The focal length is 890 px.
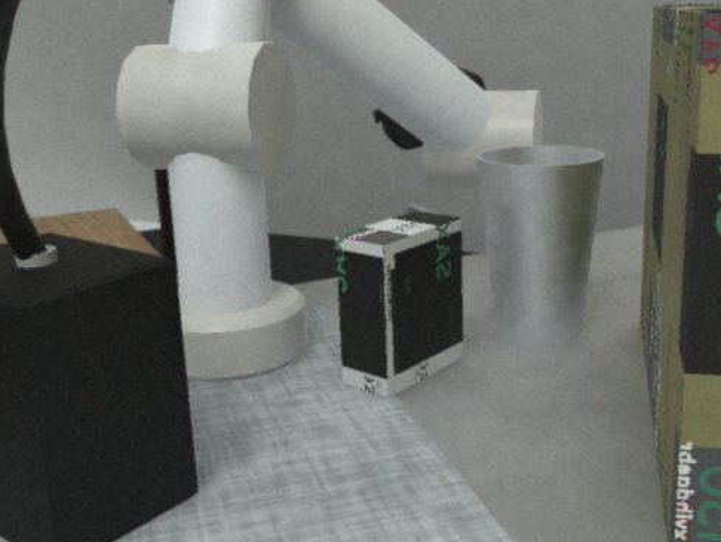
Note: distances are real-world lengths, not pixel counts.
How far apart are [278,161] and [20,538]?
0.244m

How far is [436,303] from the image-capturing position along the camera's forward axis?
50.2 cm

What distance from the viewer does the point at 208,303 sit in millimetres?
519

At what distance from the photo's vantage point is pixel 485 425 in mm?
447

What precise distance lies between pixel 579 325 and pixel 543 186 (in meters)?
0.100

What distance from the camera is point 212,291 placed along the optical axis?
51.7 centimetres

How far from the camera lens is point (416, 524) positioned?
1.198 ft

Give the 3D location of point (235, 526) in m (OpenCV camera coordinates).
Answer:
(-0.051, 0.105, 0.371)

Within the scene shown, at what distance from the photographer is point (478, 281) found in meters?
0.677

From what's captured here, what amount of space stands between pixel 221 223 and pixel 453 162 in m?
0.199

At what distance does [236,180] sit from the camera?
0.502 metres

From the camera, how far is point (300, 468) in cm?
41.4

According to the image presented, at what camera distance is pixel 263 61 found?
48.5cm

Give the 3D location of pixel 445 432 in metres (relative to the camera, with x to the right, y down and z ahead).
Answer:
(0.042, 0.080, 0.442)

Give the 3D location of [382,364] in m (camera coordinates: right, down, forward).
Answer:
(0.012, 0.050, 0.478)
